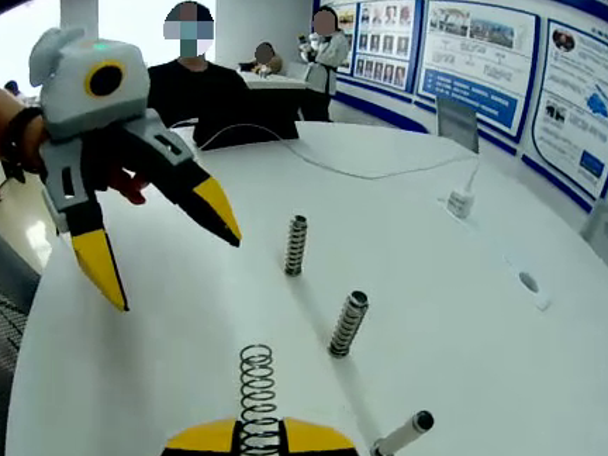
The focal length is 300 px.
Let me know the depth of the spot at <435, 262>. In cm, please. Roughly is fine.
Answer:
33 centimetres
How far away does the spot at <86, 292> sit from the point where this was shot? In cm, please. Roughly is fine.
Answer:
22 centimetres
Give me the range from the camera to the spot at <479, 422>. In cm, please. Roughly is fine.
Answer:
16 centimetres
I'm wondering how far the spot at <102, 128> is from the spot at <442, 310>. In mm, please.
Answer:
330 millimetres
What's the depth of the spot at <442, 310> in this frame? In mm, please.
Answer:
262 millimetres
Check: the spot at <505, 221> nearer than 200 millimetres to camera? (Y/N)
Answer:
N
